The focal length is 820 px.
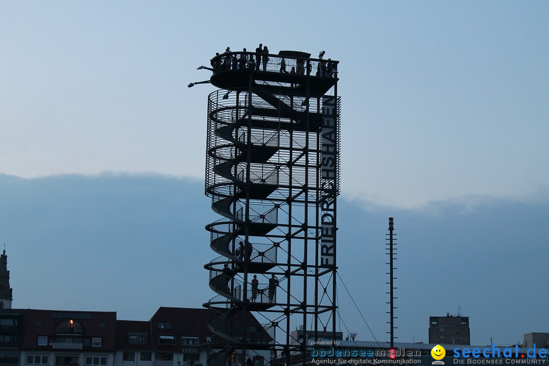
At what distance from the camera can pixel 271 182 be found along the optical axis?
57281 mm

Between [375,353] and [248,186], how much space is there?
17.2 meters

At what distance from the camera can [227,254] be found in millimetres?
56500

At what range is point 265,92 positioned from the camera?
59.1 metres

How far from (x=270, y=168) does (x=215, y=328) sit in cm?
1181

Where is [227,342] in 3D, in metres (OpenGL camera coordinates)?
(-3.27, -11.23, -57.72)

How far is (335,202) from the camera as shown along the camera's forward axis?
189 ft

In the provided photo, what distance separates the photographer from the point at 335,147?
58.4 m

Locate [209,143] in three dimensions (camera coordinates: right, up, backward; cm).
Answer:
(-468, 282, -5884)

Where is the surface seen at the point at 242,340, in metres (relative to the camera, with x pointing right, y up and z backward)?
(-2.16, -10.51, -54.88)

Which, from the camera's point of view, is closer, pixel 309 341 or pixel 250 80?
pixel 250 80

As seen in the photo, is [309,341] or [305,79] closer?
[305,79]

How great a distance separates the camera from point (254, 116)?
58844 mm

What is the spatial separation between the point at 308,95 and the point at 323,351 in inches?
719

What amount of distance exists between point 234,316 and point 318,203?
1020 cm

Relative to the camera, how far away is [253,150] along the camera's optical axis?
57.6 m

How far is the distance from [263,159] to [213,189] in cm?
410

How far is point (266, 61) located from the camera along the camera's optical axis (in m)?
59.0

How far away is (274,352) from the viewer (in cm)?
6275

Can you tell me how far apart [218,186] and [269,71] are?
905 cm

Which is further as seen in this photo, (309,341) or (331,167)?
(309,341)
